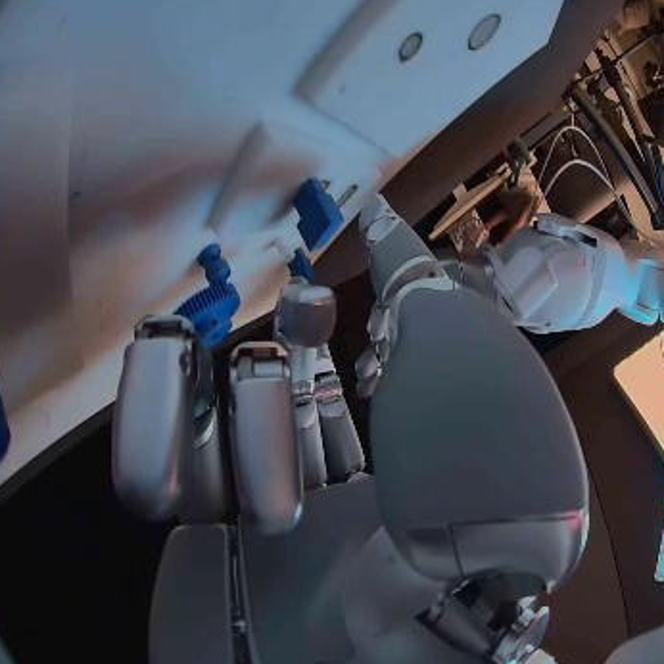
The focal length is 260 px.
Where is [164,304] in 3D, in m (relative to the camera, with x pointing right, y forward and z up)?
(-0.100, 0.137, 0.013)

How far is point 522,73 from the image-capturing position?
157 mm

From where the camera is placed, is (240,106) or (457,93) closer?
(240,106)

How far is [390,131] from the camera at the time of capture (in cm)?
13.1

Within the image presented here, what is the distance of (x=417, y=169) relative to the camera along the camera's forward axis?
0.247 metres

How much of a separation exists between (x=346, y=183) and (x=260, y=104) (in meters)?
0.088

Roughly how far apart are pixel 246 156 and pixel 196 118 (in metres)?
0.029

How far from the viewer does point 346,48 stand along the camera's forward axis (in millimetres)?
69

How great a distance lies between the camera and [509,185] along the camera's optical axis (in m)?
1.131

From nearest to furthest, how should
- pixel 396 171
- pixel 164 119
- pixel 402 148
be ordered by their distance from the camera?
pixel 164 119 → pixel 402 148 → pixel 396 171

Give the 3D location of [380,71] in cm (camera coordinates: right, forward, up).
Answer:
(1.7, 8.4, 8.5)

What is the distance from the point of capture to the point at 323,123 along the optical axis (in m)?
0.105

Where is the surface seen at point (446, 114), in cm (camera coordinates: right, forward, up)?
(7.8, 14.9, 12.8)

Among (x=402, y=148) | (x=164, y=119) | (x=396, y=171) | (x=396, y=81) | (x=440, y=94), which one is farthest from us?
(x=396, y=171)

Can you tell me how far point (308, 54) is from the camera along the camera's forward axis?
0.069 metres

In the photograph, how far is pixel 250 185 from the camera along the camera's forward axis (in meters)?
0.103

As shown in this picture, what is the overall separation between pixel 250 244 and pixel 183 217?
0.209 ft

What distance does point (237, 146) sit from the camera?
0.288 feet

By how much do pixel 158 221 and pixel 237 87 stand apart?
0.052m

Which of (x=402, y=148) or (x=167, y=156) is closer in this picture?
(x=167, y=156)

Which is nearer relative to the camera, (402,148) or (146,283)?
(146,283)

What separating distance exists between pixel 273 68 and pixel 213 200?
0.054 metres

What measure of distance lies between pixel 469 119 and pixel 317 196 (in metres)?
0.198
